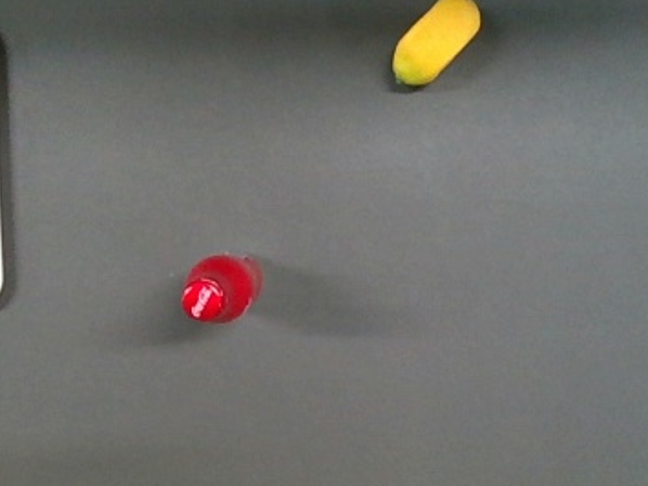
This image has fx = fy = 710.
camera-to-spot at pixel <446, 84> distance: 644 mm.
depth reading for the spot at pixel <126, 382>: 638 mm.
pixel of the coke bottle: <219, 287>
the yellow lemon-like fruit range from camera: 594 mm.
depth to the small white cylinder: Small white cylinder not found.
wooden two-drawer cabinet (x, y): Not in view.
